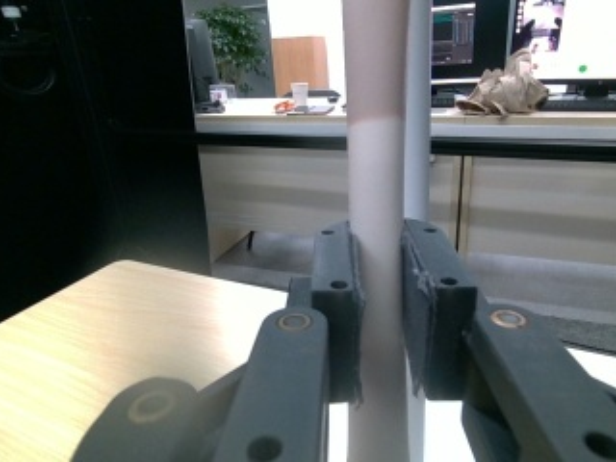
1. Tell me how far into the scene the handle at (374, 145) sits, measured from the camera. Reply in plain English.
Roughly 0.088m from the viewpoint.
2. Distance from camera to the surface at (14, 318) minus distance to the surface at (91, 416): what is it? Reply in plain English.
0.194m behind.
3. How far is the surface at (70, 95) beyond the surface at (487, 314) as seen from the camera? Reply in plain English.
About 1.389m.
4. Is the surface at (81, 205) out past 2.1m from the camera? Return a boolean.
False
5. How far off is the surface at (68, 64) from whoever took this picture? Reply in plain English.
That's 1.390m.
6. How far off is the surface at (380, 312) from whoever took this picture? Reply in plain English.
Looks like 0.095m.
